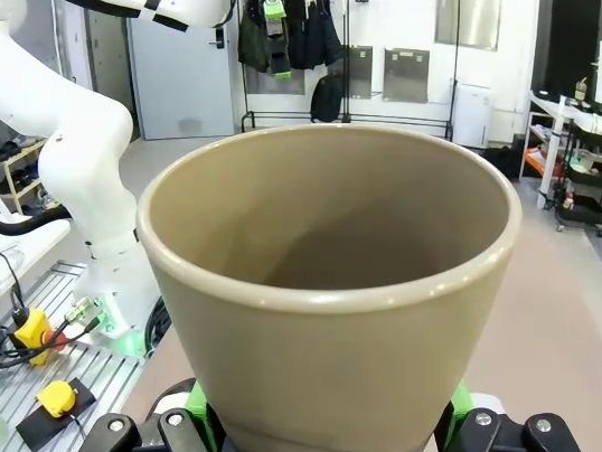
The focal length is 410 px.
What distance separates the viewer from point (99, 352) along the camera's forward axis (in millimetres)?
644

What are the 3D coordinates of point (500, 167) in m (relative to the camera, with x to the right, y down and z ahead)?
(1.586, -0.486, 2.948)

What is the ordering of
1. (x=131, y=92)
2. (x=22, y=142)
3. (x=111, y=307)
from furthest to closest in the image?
(x=131, y=92) > (x=22, y=142) > (x=111, y=307)

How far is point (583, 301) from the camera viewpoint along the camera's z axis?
19.67 inches

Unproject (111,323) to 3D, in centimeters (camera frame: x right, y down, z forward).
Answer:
(-33.9, 17.0, 65.4)

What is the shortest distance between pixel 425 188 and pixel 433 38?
12.466 ft

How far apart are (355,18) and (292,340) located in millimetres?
3819

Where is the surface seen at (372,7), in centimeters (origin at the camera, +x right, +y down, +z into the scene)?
(61.4, -197.9, 325.5)

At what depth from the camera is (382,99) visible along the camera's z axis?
3.69m

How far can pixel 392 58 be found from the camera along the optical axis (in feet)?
11.39

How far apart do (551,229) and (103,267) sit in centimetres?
251.4

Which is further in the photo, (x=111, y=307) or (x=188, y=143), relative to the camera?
(x=188, y=143)

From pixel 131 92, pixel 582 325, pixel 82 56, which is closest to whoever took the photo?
pixel 582 325

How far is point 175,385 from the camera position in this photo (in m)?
0.42

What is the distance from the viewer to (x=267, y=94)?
3.86m

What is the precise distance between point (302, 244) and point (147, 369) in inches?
15.58

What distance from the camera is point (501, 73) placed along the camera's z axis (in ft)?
10.90

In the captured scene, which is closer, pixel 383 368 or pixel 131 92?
pixel 383 368

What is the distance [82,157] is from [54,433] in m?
0.42

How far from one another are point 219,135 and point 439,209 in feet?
13.10

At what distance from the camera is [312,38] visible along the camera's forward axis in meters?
3.33

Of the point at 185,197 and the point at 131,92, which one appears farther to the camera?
the point at 131,92

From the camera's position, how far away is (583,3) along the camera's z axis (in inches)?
111.08
